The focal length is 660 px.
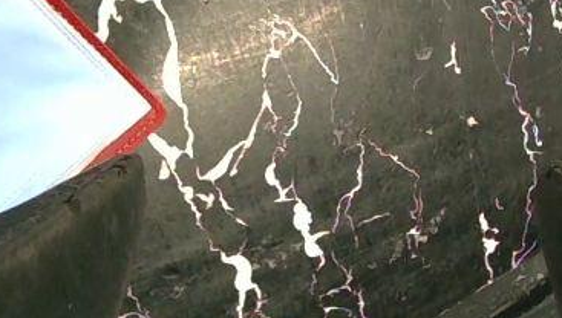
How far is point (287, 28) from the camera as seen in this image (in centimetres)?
26.1

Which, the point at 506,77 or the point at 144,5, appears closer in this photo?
the point at 144,5

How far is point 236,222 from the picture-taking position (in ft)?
0.916

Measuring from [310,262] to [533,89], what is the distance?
0.474 feet

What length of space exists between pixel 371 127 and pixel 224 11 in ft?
0.284

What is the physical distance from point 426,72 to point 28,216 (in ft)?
0.723

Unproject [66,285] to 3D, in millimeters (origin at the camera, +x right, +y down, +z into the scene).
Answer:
(-35, 20, 115)

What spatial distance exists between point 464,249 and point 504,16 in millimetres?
122

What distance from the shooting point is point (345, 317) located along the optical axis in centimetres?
32.0

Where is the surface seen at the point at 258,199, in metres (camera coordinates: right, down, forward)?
(-0.009, 0.016, 0.280)

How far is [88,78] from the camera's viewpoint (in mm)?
226

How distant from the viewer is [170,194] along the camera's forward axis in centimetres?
26.3

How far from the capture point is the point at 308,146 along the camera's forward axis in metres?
0.282

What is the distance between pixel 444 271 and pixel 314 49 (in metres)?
0.143

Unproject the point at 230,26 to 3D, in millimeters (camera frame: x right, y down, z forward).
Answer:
(-19, -50, 251)

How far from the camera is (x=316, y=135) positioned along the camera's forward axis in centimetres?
28.2

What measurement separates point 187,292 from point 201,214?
3.4 cm

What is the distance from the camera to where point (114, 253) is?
13.6cm

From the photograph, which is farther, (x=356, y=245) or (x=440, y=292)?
(x=440, y=292)

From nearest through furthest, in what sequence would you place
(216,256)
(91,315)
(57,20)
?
(91,315) → (57,20) → (216,256)

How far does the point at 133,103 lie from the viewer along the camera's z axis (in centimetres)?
23.4

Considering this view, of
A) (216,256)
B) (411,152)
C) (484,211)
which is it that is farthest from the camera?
(484,211)

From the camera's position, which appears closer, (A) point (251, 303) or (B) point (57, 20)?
(B) point (57, 20)
